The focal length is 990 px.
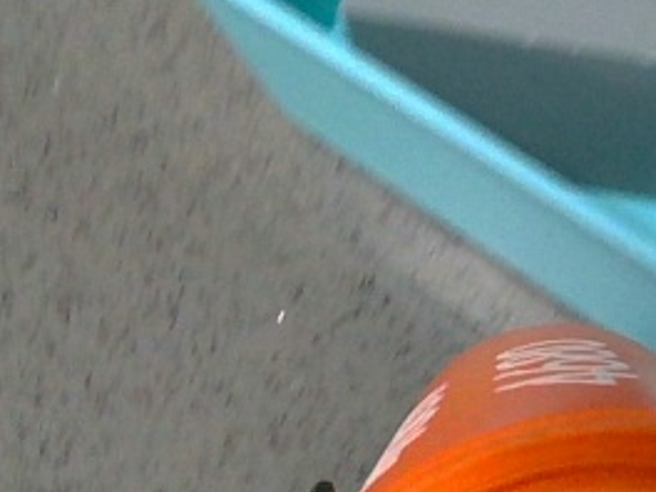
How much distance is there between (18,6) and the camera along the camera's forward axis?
36.8 centimetres

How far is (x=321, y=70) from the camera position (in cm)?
23.5

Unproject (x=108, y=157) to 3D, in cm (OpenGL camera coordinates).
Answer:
(-7.1, 2.9, -34.0)

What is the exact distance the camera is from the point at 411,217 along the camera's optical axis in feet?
1.02

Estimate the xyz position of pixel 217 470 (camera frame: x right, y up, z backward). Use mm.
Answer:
(-32, -66, -295)

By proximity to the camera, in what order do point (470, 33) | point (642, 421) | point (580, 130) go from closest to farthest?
point (642, 421) → point (470, 33) → point (580, 130)

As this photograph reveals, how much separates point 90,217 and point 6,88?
6.0cm

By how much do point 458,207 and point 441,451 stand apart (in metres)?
0.21

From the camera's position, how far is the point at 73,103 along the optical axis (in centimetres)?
35.0

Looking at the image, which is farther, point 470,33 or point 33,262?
point 33,262

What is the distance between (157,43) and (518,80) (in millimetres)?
150

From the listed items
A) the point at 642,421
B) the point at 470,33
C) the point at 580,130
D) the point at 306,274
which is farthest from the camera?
the point at 306,274

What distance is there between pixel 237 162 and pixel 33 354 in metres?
0.09

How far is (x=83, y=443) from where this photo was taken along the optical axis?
30.7 cm

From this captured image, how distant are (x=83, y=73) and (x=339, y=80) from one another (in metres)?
0.15

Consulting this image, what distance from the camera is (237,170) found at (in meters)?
0.33

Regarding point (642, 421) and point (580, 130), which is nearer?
point (642, 421)

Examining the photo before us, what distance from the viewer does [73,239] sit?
0.33 m

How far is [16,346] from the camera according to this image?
322 mm

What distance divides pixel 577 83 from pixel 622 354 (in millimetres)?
151

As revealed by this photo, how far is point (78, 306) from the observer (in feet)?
1.06

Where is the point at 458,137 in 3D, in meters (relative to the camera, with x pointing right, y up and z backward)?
(0.028, 0.023, -0.207)
